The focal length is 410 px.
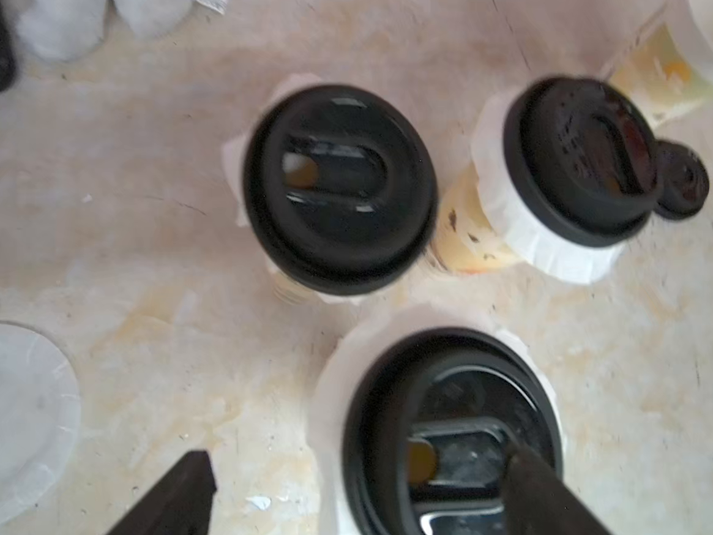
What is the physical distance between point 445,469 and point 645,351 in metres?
0.35

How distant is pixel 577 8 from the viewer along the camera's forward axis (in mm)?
483

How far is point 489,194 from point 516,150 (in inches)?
0.94

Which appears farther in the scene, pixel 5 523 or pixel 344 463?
pixel 5 523

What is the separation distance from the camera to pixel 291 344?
0.33 m

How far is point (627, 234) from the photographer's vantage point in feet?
0.66

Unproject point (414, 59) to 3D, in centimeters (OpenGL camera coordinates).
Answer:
(6.0, 20.1, -41.3)

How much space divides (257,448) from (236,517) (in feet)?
0.14

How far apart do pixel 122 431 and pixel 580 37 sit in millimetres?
589

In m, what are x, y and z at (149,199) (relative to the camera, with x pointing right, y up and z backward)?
(-0.165, 0.051, -0.325)

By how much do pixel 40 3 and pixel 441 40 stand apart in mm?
352

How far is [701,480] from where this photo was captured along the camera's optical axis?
0.39 meters

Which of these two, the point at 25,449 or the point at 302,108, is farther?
the point at 25,449

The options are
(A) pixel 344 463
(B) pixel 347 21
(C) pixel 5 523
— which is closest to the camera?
(A) pixel 344 463

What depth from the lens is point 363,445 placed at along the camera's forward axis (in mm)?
154

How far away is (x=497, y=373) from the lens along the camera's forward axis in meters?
0.16

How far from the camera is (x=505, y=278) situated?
1.268 feet

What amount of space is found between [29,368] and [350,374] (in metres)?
0.25

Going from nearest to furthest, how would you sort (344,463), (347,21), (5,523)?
(344,463)
(5,523)
(347,21)

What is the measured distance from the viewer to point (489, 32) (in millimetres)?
443

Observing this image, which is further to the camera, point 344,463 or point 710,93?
point 710,93

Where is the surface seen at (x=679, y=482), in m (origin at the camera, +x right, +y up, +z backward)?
(0.291, -0.180, -0.386)

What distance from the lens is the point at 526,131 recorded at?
0.657 feet
